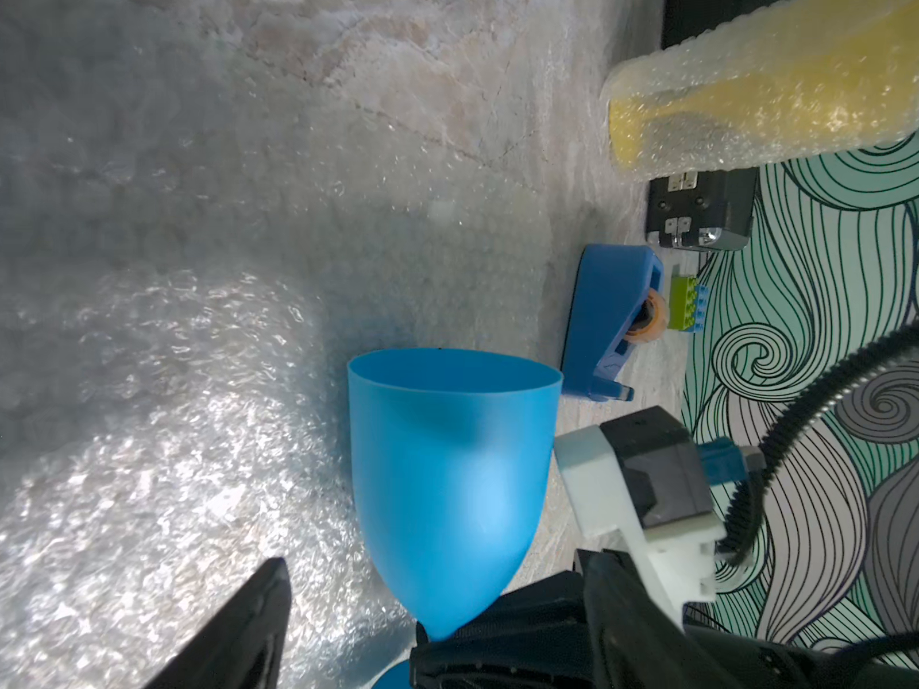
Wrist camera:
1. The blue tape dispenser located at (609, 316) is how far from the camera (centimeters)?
It's about 28.3 centimetres away.
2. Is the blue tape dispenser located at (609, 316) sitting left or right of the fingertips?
Right!
